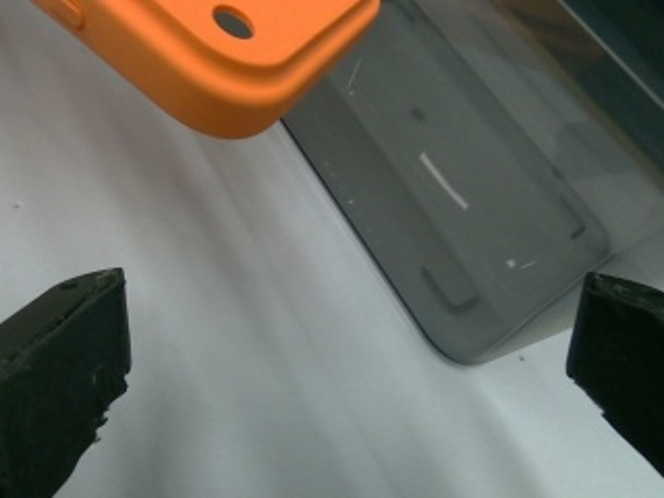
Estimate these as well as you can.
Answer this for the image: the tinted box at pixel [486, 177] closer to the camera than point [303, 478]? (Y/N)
N.

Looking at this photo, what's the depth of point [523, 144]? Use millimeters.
Maybe 269 millimeters.

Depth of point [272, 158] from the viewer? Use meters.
Somewhere near 0.177 meters.

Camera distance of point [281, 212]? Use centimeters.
Roughly 16.5 centimeters from the viewpoint.

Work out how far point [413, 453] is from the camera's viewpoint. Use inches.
Maybe 5.6 inches.

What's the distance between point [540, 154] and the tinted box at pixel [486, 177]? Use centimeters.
It's about 5.7 centimeters.

